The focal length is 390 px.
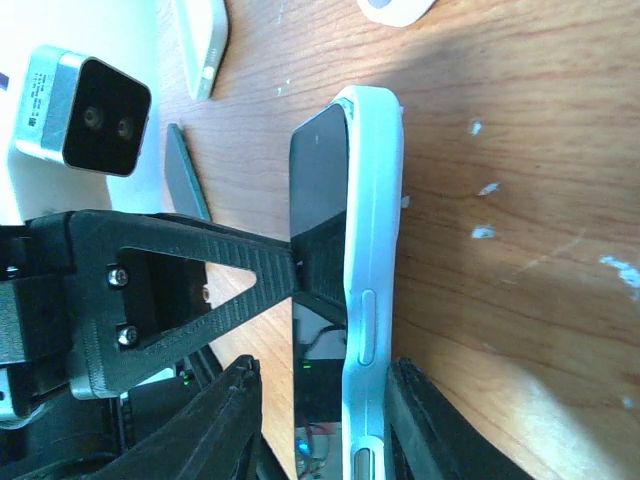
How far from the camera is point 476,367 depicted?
107mm

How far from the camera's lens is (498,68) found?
94mm

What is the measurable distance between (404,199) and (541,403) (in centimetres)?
6.7

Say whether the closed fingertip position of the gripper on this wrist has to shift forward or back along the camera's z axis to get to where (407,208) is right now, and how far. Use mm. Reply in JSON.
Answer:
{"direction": "forward", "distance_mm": 30}

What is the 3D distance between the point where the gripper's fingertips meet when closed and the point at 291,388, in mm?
130

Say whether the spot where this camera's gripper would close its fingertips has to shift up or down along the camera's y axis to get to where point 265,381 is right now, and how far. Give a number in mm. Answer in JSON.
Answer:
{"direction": "down", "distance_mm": 58}

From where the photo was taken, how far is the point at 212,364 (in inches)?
13.90

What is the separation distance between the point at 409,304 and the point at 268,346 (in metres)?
0.13

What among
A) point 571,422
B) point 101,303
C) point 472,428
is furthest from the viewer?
point 101,303

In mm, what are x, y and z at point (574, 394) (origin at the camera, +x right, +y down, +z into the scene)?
(56, 34, 85)

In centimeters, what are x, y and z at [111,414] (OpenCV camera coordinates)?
(-17.1, 14.5, 31.8)

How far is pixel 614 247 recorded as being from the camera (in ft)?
0.25

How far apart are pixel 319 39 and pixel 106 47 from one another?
1.614 ft

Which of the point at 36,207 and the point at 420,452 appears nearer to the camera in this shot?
the point at 420,452

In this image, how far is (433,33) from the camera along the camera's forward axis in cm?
11.0

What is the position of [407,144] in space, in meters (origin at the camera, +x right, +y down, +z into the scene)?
(0.028, -0.029, 0.123)

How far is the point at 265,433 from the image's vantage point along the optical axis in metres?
0.26

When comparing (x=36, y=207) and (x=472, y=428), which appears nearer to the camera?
(x=472, y=428)

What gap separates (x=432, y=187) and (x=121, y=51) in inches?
22.36

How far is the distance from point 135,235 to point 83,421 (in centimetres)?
24.7

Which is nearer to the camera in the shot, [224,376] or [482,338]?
[224,376]

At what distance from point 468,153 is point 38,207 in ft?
0.52

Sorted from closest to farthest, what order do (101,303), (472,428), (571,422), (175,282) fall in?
(472,428)
(571,422)
(101,303)
(175,282)

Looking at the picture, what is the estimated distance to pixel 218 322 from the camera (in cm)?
13.4

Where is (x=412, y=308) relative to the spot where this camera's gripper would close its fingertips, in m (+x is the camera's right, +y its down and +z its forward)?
(0.028, -0.010, 0.031)

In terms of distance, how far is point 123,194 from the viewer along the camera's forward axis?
55.8 centimetres

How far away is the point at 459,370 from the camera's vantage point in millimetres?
112
